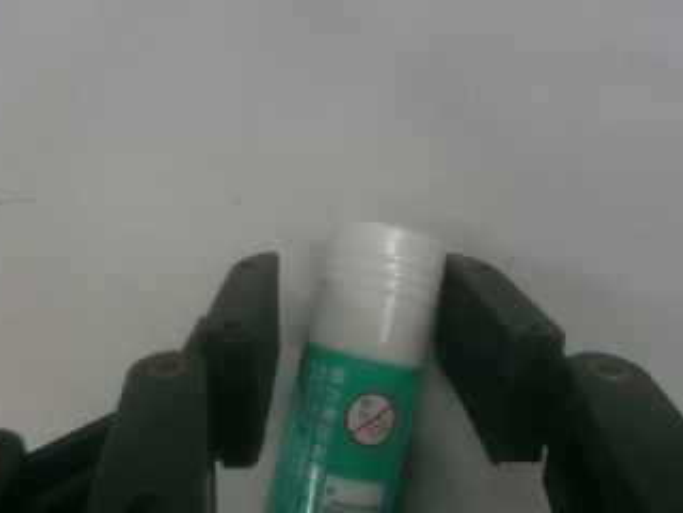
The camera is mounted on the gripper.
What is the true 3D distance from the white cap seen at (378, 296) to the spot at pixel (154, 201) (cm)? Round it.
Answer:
7 centimetres
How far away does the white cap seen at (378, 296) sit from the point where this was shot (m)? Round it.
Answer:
0.09 metres
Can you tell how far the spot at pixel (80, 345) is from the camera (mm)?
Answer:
120 millimetres
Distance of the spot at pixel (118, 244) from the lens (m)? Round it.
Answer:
0.12 metres
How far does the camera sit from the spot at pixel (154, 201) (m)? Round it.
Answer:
0.13 metres
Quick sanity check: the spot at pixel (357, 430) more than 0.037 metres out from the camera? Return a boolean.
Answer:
true
